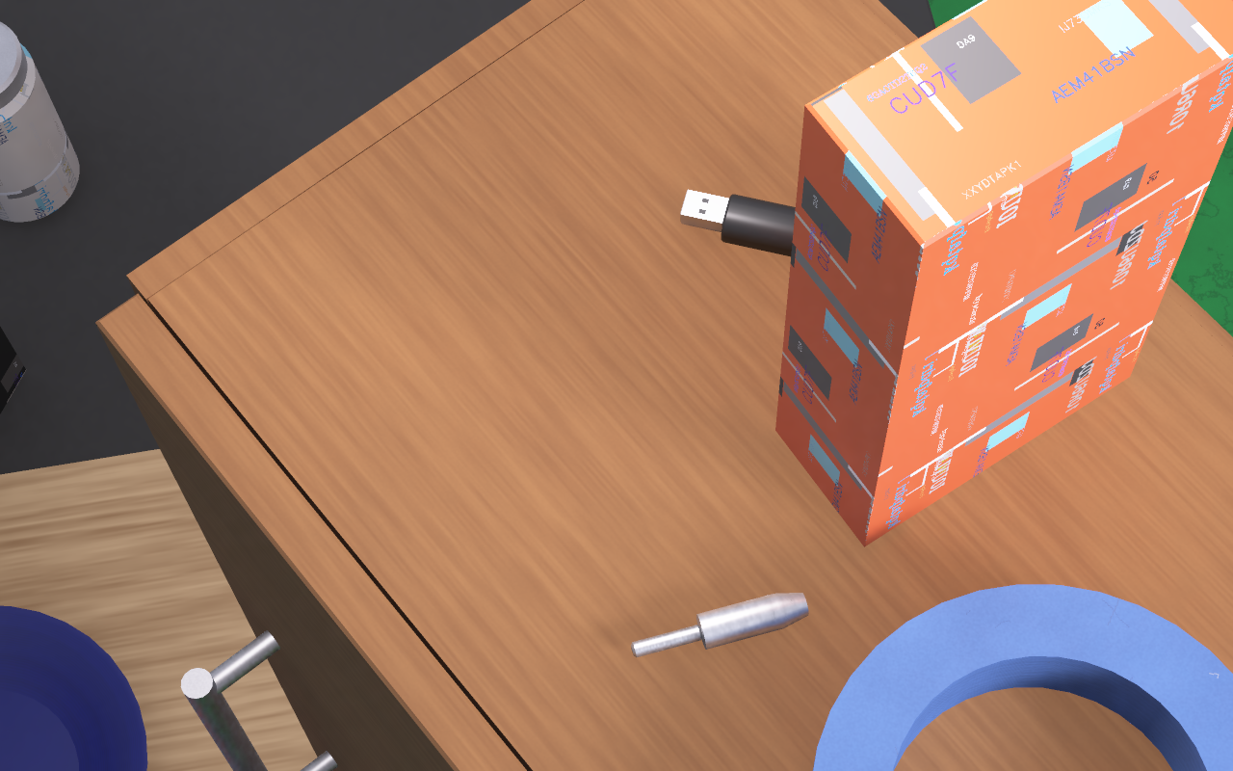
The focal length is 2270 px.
- Which has more distance from the camera: the plug seen at 731,624 or the box seen at 990,236?
A. the plug
B. the box
- A
- Which has more distance from the camera: the spot at 1116,392 or the spot at 8,60?
A. the spot at 1116,392
B. the spot at 8,60
- B
- Which has more distance from the camera: the spot at 1007,368 or the spot at 69,719?
A. the spot at 1007,368
B. the spot at 69,719
- B
- Which has more distance from the camera: the spot at 498,13 or the spot at 434,713?
A. the spot at 434,713
B. the spot at 498,13
- B
